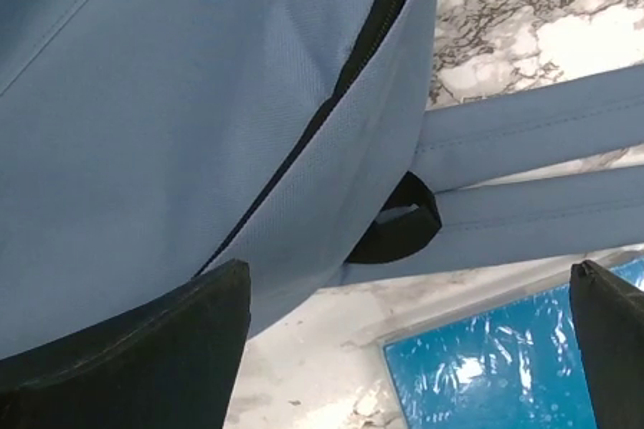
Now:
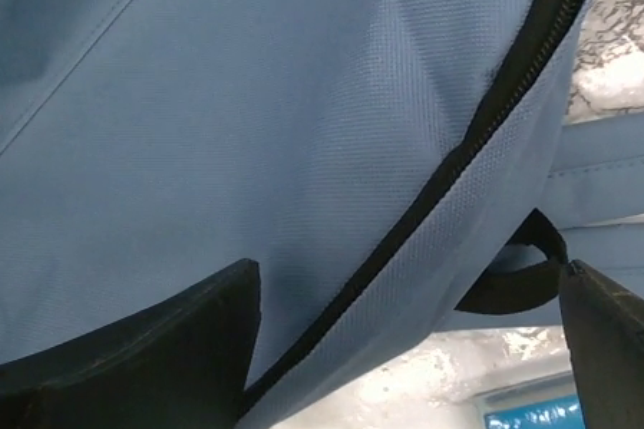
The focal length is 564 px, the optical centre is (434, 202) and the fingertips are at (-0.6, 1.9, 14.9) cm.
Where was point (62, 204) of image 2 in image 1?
[8, 188]
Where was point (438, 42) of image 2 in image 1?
[313, 31]
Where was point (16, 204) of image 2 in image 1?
out of view
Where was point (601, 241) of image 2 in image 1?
[468, 200]
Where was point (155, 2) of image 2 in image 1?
[91, 18]
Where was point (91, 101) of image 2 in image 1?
[34, 102]
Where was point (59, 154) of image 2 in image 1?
[5, 146]
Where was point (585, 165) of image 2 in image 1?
[449, 140]
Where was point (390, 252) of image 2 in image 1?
[283, 172]
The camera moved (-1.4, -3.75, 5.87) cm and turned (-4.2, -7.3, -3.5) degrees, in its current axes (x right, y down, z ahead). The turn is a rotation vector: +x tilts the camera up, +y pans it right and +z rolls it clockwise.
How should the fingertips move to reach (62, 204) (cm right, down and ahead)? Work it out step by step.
In image 1: (8, 188)
Lens distortion: small
Corrected for the turn = (8, 188) rotated by (4.2, 7.3, 3.5) degrees = (112, 127)
Disparity in y = 127 - 204 = -77 px
Pixels from centre = 127 - 202 = -75 px
Depth = (focal length * move down - pixels from centre * move ahead) / disparity = (564 * (-3.75) - (-75) * 5.87) / (-77) = (-2115 - (-440.25)) / (-77) = -1674.75 / (-77) = 21.8 cm
Right of the camera ~ -14.6 cm
Down from the camera ~ 0.1 cm
From the fingertips = (right, down, depth) - fingertips = (-14.6, 0.1, 21.8) - (-0.6, 1.9, 14.9) = (-14.0, -1.8, 6.9) cm
Between the fingers? no
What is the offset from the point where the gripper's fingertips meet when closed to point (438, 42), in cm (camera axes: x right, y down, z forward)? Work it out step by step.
In image 1: (313, 31)
Lens distortion: small
Corrected for the turn = (313, 31) rotated by (4.2, 7.3, 3.5) degrees = (396, -17)
Disparity in y = -17 - 42 = -59 px
Pixels from centre = -17 - 202 = -219 px
Depth = (focal length * move down - pixels from centre * move ahead) / disparity = (564 * (-3.75) - (-219) * 5.87) / (-59) = (-2115 - (-1285.53)) / (-59) = -829.47 / (-59) = 14.1 cm
Right of the camera = (x - centre x) * depth / focal length = (438 - 434) * 14.1 / 564 = 0.1 cm
Down from the camera = (y - centre y) * depth / focal length = (42 - 202) * 14.1 / 564 = -4.0 cm
From the fingertips = (right, down, depth) - fingertips = (0.1, -4.0, 14.1) - (-0.6, 1.9, 14.9) = (0.7, -5.9, -0.8) cm
Between the fingers? no
